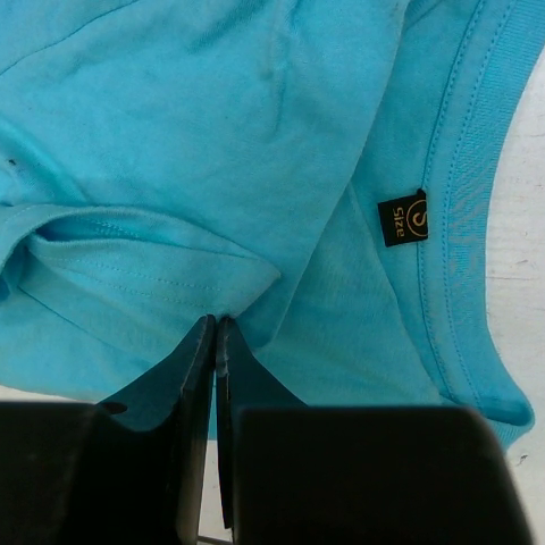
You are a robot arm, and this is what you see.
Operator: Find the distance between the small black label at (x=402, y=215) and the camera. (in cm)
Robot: approx. 15.4cm
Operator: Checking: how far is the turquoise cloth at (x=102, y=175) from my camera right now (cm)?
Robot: approx. 17.5cm
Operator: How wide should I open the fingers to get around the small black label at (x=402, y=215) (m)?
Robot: approx. 0.015m
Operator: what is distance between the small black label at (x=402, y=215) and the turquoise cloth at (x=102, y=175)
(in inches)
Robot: approx. 4.5in
